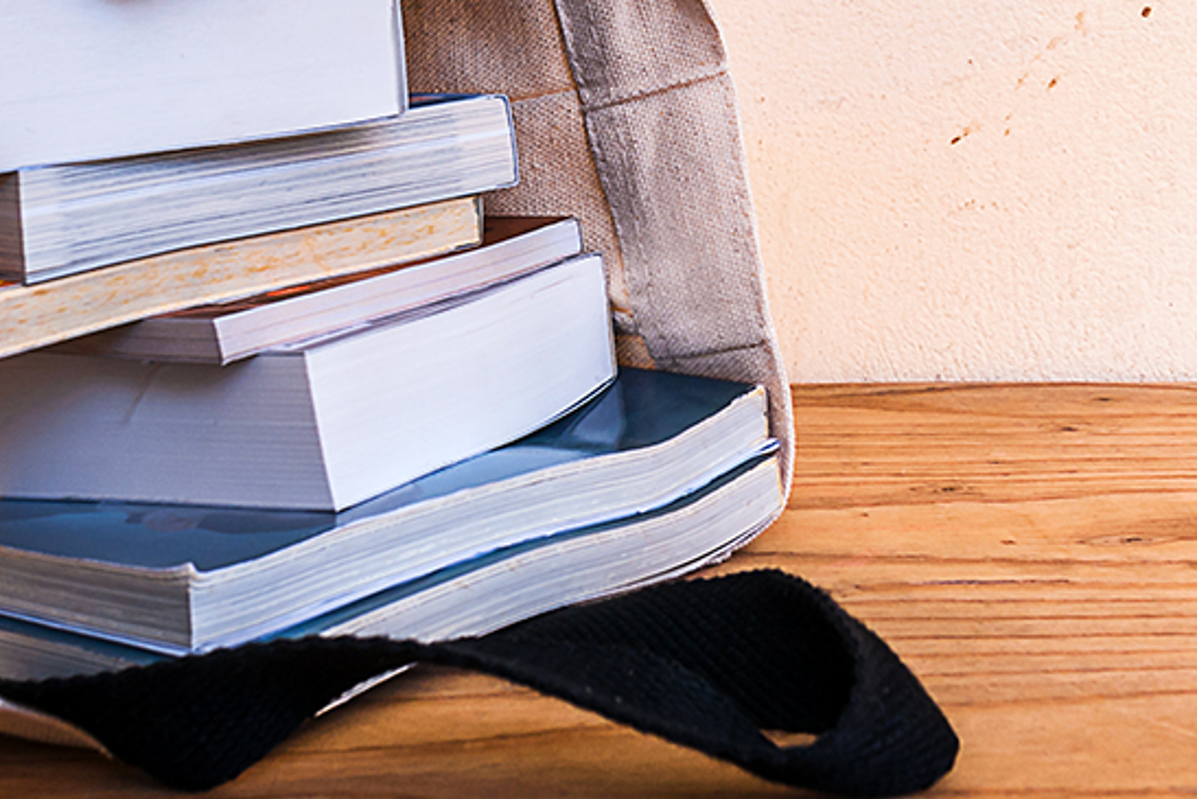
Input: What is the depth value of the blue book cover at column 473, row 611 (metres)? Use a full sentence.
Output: Seen from the camera, the blue book cover at column 473, row 611 lies at a depth of 0.495 m.
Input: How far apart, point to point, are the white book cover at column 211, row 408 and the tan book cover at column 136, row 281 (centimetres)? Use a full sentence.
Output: The real-world distance between the white book cover at column 211, row 408 and the tan book cover at column 136, row 281 is approximately 4.0 cm.
